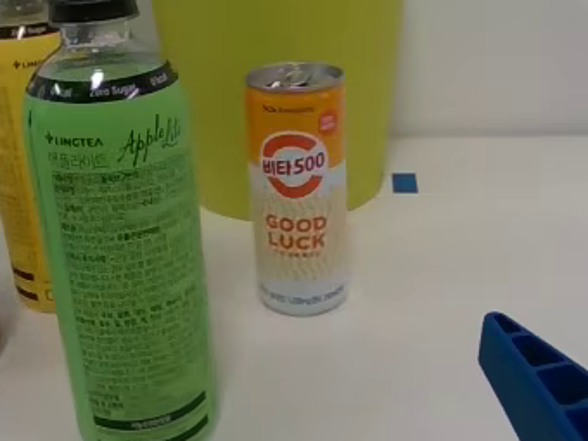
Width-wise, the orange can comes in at 5.2 cm.
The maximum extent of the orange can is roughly 14.0 cm.
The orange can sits 34.8 cm from the camera.
